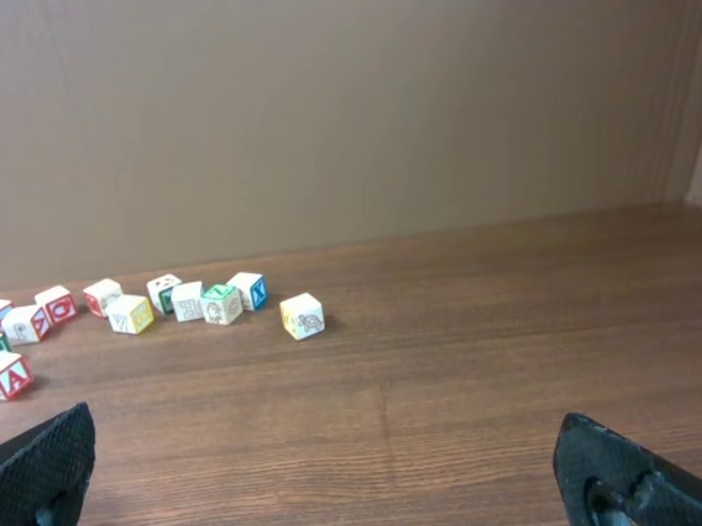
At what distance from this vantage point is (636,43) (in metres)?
0.58

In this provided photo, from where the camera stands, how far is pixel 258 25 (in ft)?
1.70

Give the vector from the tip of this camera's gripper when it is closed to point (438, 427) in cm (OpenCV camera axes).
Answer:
(6.6, 8.2, 24.5)

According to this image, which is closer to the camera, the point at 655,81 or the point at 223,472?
the point at 223,472

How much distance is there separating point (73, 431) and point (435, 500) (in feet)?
0.83

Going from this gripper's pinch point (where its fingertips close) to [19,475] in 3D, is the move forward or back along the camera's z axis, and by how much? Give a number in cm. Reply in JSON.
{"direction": "back", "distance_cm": 2.5}

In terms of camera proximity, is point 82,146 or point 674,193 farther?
point 674,193

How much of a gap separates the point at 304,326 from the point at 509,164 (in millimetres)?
361

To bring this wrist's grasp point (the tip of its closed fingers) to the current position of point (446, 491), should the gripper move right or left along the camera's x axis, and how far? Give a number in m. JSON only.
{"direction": "right", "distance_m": 0.063}

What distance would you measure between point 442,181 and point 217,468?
0.45 m

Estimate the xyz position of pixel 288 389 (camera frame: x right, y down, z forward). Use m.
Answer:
(-0.051, 0.103, 0.387)

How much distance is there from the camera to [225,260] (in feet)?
2.06

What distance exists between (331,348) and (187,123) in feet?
1.05

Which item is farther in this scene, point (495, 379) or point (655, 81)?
point (655, 81)

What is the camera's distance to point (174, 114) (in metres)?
0.54

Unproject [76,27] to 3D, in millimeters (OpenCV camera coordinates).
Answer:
(-296, -255, 492)

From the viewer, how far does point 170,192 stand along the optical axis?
582 mm

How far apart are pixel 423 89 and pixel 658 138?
0.33 metres

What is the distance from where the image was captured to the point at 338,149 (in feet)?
1.93

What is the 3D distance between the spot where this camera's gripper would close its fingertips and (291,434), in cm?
26.7

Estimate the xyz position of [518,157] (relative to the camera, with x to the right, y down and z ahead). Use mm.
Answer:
(216, -138, 625)

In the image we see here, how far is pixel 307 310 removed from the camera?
0.45 metres

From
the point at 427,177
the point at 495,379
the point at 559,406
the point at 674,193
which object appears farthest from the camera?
the point at 674,193

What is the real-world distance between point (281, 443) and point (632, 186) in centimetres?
59.1

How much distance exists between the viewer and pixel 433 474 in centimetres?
30.5

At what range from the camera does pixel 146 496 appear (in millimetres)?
304

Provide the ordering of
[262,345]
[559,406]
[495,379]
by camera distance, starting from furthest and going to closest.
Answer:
[262,345]
[495,379]
[559,406]
